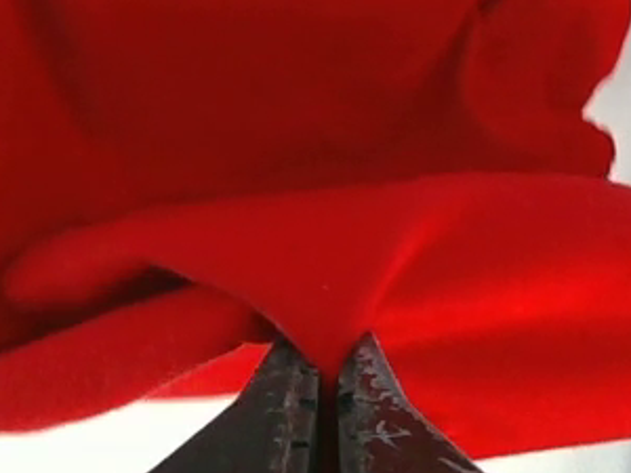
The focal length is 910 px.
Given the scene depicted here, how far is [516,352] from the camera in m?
0.18

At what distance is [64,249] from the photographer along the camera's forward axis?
0.23 metres

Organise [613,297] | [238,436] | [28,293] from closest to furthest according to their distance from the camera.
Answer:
[238,436], [613,297], [28,293]

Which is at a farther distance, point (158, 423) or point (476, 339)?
point (158, 423)

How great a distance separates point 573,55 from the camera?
0.34m

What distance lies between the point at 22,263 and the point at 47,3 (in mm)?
68

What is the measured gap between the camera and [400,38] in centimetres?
29.4

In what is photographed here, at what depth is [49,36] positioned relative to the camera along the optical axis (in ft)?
0.78

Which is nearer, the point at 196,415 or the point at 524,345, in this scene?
the point at 524,345

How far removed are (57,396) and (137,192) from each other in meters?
0.07

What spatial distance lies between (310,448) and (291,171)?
7.75 inches

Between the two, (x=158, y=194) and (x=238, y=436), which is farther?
(x=158, y=194)

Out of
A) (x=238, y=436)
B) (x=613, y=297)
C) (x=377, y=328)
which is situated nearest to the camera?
(x=238, y=436)

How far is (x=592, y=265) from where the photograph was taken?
7.19 inches

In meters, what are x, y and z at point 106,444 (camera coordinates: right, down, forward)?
(-0.070, 0.070, 0.307)

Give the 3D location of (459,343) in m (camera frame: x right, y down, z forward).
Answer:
(0.028, 0.021, 0.173)

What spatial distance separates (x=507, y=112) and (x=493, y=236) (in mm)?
162

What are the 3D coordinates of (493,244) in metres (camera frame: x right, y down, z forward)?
(0.034, 0.002, 0.173)

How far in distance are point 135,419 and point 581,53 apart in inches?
8.25

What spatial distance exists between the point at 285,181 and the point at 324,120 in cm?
2.3

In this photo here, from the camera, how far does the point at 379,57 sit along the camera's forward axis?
0.29 metres

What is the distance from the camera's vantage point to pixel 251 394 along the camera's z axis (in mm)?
112

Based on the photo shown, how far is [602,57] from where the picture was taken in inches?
13.47
